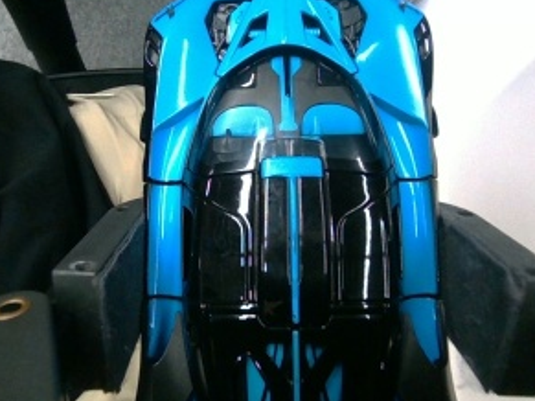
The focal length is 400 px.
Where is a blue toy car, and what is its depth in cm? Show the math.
Location: (289, 127)
Opposite edges: (147, 192), (434, 192)
Span in pixels = 434 − 147 = 287 px
True span ≈ 6.0 cm
Depth = focal length × true span / span in pixels = 400 × 6.0 / 287 = 8.4 cm
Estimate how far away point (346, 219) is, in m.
0.08
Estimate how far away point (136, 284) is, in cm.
8.0
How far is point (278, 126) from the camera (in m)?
0.09
